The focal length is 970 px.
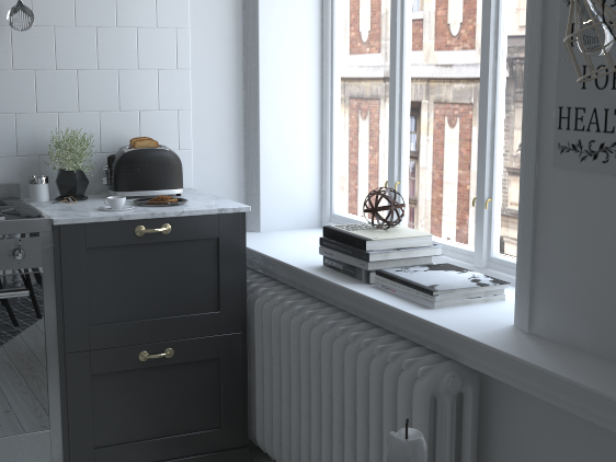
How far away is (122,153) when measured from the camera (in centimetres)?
377

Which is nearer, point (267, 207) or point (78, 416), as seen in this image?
point (78, 416)

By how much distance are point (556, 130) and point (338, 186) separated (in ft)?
6.12

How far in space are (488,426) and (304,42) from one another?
2.00 meters

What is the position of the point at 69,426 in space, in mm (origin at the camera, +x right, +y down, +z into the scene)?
(-841, 690, 3385)

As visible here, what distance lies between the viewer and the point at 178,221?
11.3ft

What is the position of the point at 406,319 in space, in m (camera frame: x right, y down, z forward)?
(0.29, 0.26, 2.86)

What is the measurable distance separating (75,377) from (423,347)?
1.28 meters

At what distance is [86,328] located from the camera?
3.36 meters

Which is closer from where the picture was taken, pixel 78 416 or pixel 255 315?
pixel 78 416

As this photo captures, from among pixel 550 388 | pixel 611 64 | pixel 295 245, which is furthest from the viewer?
pixel 295 245

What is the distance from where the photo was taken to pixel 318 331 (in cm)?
320

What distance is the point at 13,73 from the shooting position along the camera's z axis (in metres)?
3.72

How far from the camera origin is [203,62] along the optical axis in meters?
4.06

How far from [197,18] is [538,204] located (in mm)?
1999

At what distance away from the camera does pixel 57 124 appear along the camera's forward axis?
3.83 meters

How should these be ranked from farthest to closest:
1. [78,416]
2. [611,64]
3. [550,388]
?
1. [78,416]
2. [550,388]
3. [611,64]

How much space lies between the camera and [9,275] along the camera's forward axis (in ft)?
10.6

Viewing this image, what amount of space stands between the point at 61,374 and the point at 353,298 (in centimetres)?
106

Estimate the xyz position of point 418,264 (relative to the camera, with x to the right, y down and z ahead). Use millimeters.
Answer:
(367, 112, 3269)

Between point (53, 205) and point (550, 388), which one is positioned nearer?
point (550, 388)

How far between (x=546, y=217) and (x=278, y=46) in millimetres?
1912

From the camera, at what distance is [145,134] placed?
3990mm
